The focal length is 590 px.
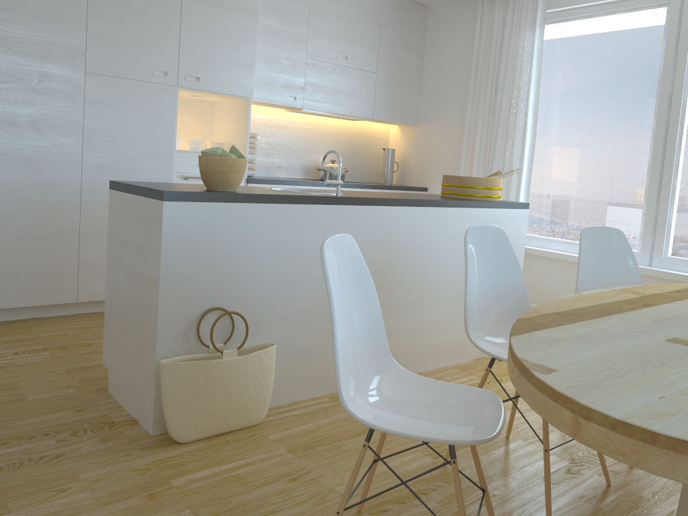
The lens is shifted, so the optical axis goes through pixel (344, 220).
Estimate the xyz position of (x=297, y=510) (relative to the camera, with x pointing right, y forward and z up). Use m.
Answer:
(-0.15, 1.88, -0.92)

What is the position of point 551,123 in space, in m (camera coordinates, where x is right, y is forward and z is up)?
(1.70, 4.87, 0.80)

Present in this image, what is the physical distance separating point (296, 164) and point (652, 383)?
456 centimetres

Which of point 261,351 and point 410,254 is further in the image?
point 410,254

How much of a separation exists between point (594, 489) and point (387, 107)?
4.03 meters

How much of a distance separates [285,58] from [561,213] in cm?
256

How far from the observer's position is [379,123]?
19.9 ft

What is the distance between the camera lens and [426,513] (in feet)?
6.27

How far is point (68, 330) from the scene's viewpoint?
3.54 metres

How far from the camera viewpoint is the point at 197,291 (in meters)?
2.35

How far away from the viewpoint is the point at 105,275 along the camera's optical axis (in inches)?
153

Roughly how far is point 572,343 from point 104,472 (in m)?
1.59

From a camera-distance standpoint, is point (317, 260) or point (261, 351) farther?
point (317, 260)

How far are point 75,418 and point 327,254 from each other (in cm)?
151

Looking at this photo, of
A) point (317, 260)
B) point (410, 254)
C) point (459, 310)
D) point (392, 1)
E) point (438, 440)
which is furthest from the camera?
point (392, 1)

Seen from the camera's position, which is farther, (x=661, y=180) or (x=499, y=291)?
(x=661, y=180)

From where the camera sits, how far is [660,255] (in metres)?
4.18

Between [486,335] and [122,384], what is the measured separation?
60.6 inches

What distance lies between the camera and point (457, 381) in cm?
315

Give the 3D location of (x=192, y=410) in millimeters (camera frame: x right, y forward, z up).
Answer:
(-571, 2240, -715)

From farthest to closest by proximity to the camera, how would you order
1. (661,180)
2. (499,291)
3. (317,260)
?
(661,180), (317,260), (499,291)

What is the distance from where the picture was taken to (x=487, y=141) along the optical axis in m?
5.13

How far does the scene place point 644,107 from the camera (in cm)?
430
